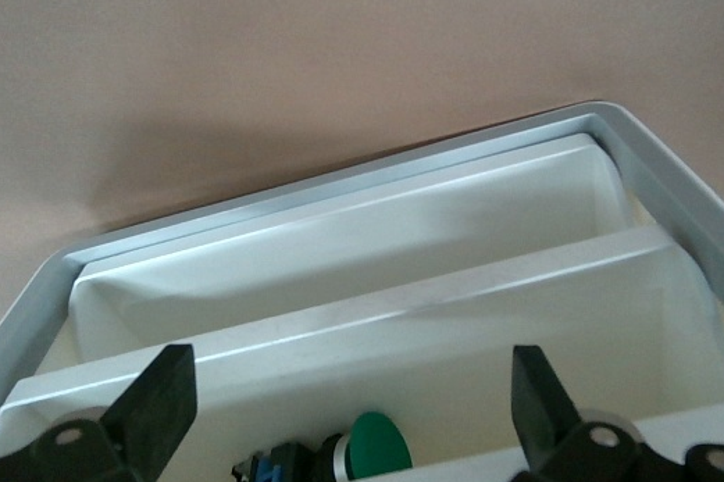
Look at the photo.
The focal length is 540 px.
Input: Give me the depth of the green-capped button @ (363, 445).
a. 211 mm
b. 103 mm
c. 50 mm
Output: a
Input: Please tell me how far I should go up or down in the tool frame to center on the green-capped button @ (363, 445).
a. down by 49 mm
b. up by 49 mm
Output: a
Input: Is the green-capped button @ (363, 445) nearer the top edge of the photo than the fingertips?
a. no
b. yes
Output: a
